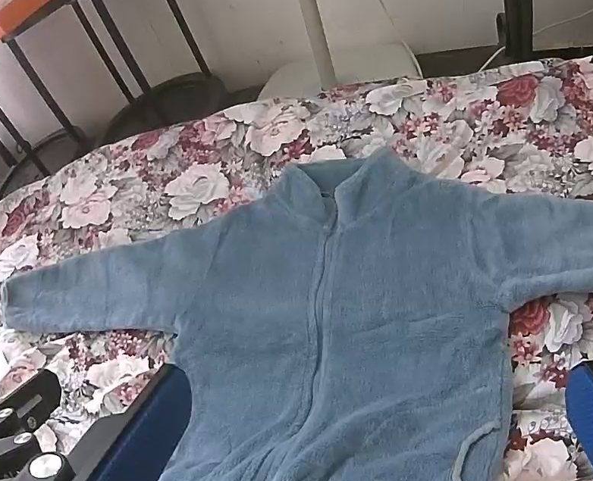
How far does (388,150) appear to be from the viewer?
54.5 centimetres

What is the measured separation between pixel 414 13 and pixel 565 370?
2.745ft

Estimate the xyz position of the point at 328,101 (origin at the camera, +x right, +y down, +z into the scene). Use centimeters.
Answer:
(4.6, -21.3, 69.7)

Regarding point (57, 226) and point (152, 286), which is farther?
point (57, 226)

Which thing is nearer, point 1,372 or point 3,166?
point 1,372

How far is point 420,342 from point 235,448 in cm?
19.7

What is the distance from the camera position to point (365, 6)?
0.92 m

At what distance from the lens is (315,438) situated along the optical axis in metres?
0.34

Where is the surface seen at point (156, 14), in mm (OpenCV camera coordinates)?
(-347, -521, 975)

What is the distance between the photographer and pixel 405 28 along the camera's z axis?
0.94m

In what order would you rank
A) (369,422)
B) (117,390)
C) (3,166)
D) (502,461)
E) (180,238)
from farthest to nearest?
(3,166) → (180,238) → (117,390) → (369,422) → (502,461)

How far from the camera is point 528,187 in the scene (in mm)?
489

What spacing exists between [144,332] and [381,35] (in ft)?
2.60

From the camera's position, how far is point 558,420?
308 mm

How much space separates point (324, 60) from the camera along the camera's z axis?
85.2cm

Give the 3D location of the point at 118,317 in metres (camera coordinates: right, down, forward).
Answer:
(-0.233, 0.097, 0.572)

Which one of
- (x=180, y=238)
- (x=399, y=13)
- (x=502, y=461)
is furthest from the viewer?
(x=399, y=13)

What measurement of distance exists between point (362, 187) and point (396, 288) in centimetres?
13.8

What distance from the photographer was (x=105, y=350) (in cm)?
55.9

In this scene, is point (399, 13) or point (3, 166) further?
point (3, 166)

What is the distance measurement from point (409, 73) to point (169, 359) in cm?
69.9

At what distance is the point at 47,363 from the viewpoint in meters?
0.57

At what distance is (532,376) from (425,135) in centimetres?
33.1
